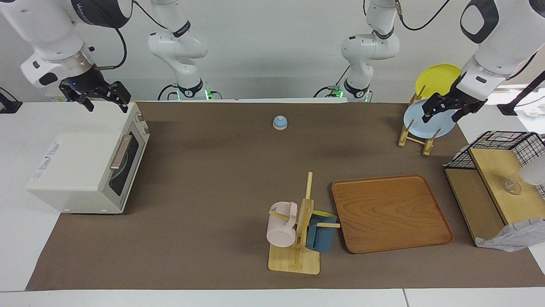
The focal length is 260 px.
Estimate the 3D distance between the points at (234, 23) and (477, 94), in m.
1.35
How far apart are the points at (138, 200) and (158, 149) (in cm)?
22.9
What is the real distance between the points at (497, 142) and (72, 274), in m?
1.45
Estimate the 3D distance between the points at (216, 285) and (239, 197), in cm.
29.6
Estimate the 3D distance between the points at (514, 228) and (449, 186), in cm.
27.4
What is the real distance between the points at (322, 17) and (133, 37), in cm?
114.3
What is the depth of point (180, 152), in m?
1.07
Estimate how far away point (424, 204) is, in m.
0.95
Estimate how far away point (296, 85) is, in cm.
195.2
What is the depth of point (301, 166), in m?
1.04
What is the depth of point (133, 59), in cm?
171.3
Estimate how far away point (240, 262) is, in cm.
82.9
